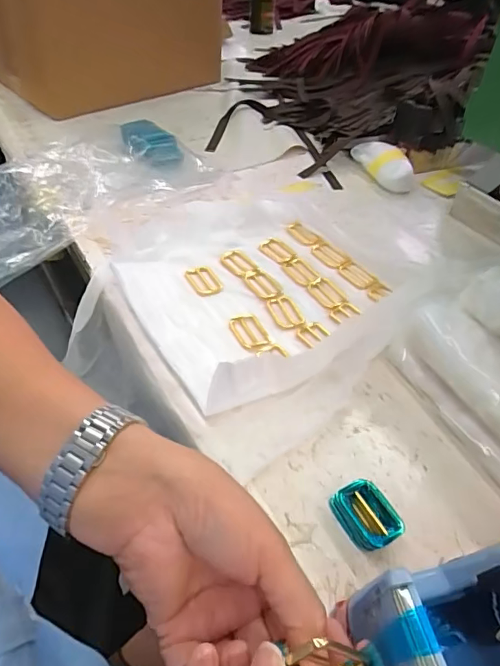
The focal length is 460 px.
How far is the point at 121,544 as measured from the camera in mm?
234

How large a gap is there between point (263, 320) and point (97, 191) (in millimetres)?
324

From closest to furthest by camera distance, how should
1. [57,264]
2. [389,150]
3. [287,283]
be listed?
[287,283], [389,150], [57,264]

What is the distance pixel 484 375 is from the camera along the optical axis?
356 millimetres

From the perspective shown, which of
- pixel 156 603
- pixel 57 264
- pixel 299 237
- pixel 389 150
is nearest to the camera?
pixel 156 603

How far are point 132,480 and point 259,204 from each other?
0.436m

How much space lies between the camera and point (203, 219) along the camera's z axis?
57.6 centimetres

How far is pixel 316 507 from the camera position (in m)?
0.351

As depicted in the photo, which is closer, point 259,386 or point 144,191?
point 259,386

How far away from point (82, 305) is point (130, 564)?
312mm

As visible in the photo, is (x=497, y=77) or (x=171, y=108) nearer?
(x=497, y=77)

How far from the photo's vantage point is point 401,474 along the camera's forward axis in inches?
14.61

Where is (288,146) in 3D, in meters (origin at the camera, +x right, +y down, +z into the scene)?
(0.063, -0.309, 0.768)

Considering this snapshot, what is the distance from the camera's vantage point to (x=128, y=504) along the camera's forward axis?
9.17 inches

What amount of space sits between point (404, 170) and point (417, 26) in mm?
418

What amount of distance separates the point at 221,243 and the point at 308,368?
230 millimetres

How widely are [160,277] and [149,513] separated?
1.020 feet

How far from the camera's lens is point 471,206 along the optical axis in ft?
1.979

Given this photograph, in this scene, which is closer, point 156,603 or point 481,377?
point 156,603

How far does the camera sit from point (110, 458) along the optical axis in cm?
24.0

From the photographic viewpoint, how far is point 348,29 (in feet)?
3.204

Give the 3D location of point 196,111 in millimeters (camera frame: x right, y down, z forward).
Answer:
(-97, -405, 850)

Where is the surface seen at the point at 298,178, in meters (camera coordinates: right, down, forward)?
(0.073, -0.235, 0.705)
